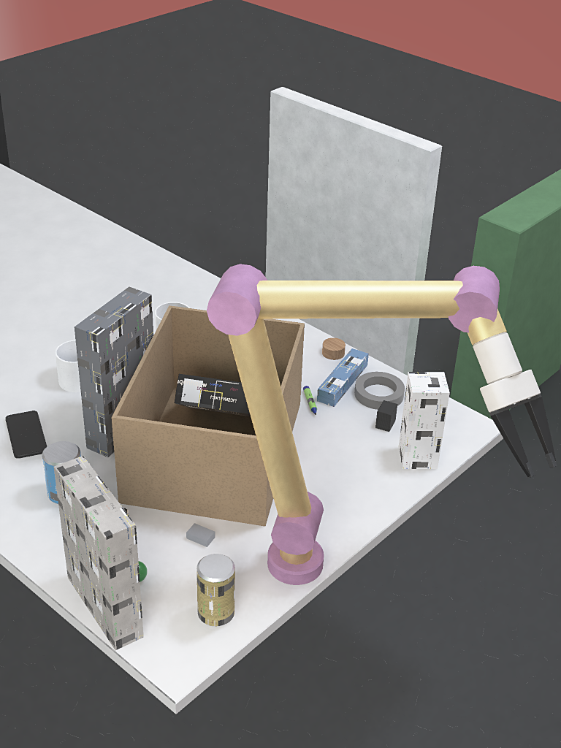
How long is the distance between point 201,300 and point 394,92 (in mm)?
4039

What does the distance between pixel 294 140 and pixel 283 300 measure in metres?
2.084

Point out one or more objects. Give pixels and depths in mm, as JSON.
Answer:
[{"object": "box", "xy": [342, 378], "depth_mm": 2406}]

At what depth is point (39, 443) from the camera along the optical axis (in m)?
2.229

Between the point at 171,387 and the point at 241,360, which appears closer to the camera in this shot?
the point at 241,360

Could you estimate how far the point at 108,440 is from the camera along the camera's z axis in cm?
218.9

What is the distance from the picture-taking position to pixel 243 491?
2018 millimetres

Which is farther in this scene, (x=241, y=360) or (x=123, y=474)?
(x=123, y=474)

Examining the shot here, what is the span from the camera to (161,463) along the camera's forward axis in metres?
2.016

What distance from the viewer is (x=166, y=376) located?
7.607 feet

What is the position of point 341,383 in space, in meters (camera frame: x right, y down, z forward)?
(0.139, 0.021, 2.390)

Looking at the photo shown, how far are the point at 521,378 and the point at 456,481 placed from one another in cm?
185.7

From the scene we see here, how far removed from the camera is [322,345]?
2534 mm

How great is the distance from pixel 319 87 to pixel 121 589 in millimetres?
5125

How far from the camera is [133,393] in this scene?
2.070 meters

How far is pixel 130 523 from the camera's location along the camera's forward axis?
5.485 feet

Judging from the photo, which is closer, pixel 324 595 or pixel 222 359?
pixel 222 359

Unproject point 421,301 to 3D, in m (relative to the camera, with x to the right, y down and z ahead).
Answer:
(0.229, -0.118, 1.701)
